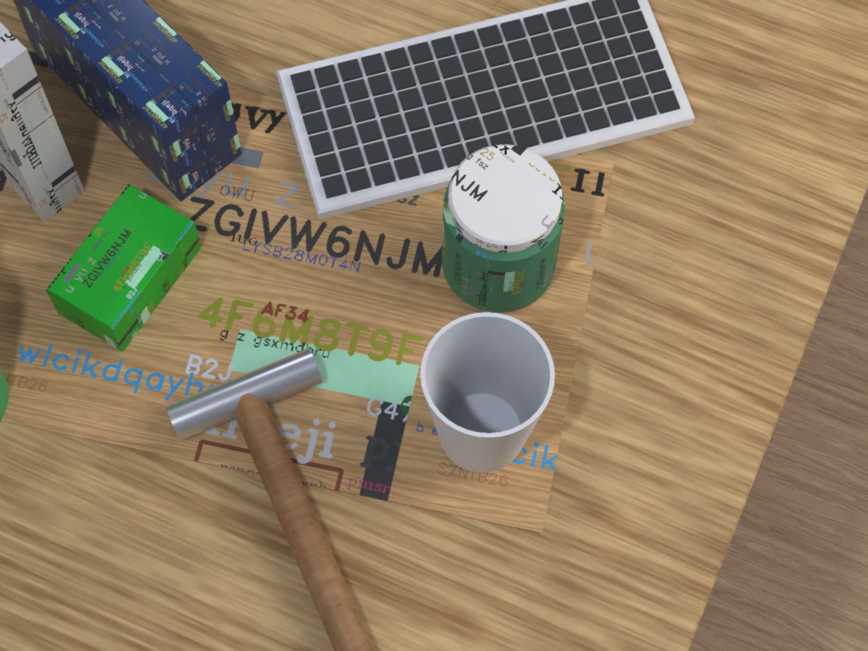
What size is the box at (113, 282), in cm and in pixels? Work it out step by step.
Actual size ≈ 10.8 cm
Edges: (80, 326), (169, 208)
Size in the image = √((169 − 80)² + (326 − 208)²) = 148 px
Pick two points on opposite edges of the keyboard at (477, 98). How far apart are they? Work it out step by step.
Actual size ≈ 30.0 cm
Edges: (296, 145), (667, 51)
Size in the image = √((667 − 296)² + (145 − 51)²) = 383 px
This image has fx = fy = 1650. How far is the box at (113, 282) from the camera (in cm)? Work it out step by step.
Distance = focal length × actual size ÷ size in the image = 1650 × 10.8 ÷ 148 = 120.4 cm
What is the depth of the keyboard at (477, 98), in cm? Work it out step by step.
Distance = focal length × actual size ÷ size in the image = 1650 × 30.0 ÷ 383 = 129.2 cm
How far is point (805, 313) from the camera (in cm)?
122.8
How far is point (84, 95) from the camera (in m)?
1.27
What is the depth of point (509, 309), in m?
1.22
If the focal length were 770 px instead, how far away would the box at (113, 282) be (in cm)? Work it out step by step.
Distance = focal length × actual size ÷ size in the image = 770 × 10.8 ÷ 148 = 56.2 cm
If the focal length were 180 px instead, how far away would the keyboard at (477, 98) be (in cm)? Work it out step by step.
Distance = focal length × actual size ÷ size in the image = 180 × 30.0 ÷ 383 = 14.1 cm
